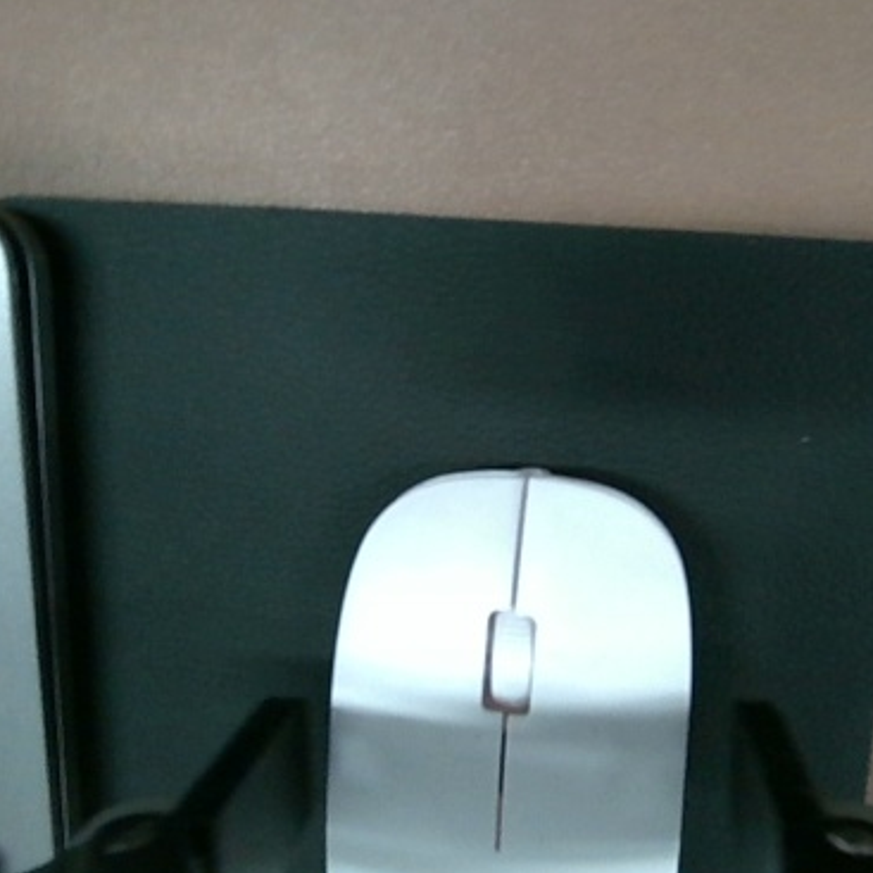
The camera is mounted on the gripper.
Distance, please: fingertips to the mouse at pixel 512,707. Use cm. 2.2 cm from the fingertips.
